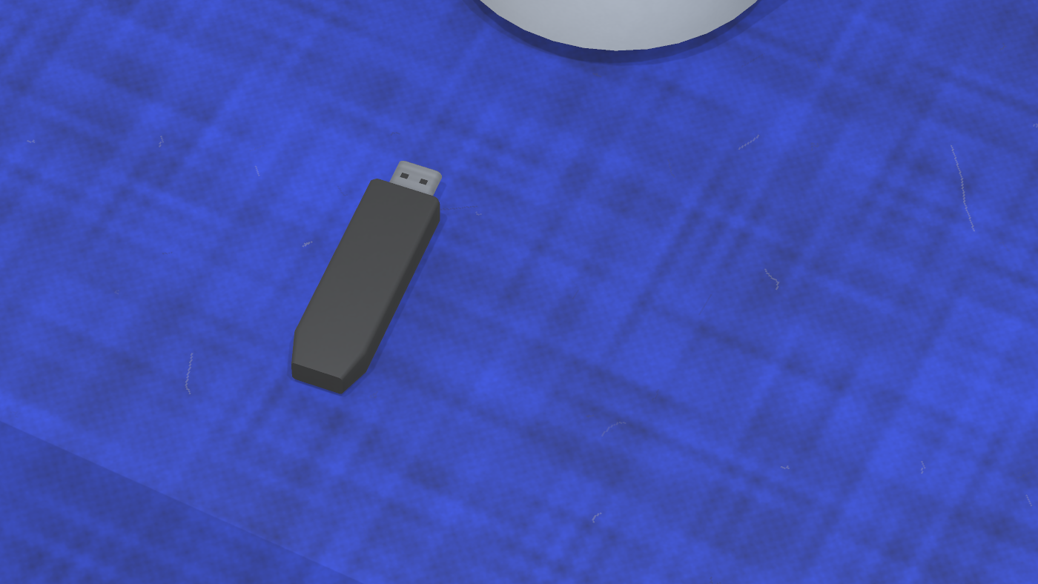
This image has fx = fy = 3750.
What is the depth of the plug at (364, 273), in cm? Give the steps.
Real size ≈ 1.4 cm
Edges: (332, 258), (404, 293)
Size in the image = √((404 − 332)² + (293 − 258)²) = 80 px
Depth = focal length × real size ÷ size in the image = 3750 × 1.4 ÷ 80 = 65.6 cm
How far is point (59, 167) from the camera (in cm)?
67.7
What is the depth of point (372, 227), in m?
0.66
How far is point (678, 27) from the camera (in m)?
0.68
